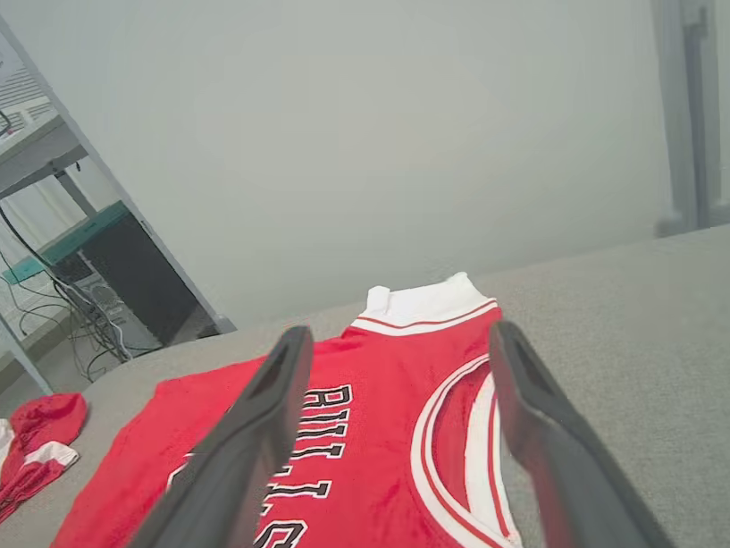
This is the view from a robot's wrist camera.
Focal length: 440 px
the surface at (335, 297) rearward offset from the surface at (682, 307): 57 centimetres
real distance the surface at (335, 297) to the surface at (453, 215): 30 centimetres
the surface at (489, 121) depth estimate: 61 centimetres
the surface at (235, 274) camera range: 92 centimetres
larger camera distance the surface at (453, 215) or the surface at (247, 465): the surface at (453, 215)
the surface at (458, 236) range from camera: 73 centimetres
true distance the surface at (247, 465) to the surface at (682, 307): 35 centimetres
